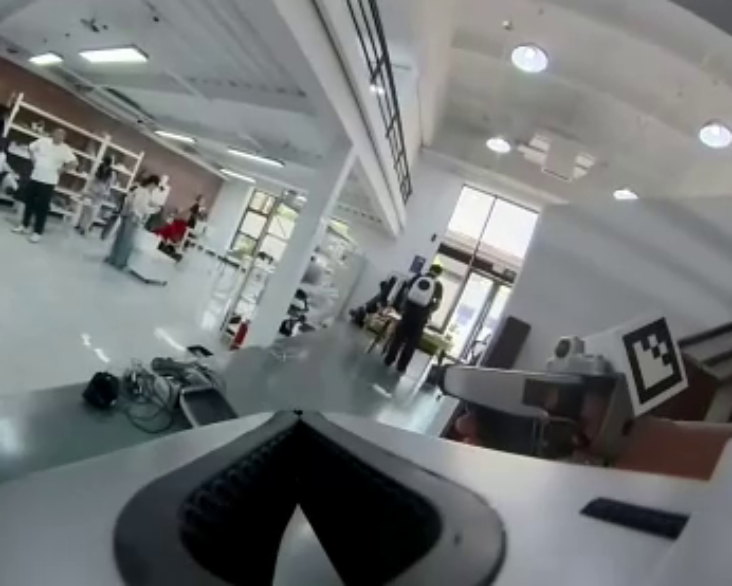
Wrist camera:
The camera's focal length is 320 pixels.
Q: is the spot at pixel column 527, row 144 closer than 10 ft to the camera
A: No.
Q: is the spot at pixel column 197, row 322 closer than 6 ft to the camera
A: No.
Q: is the spot at pixel column 290, row 360 closer than 4.8 ft to the camera
A: No.
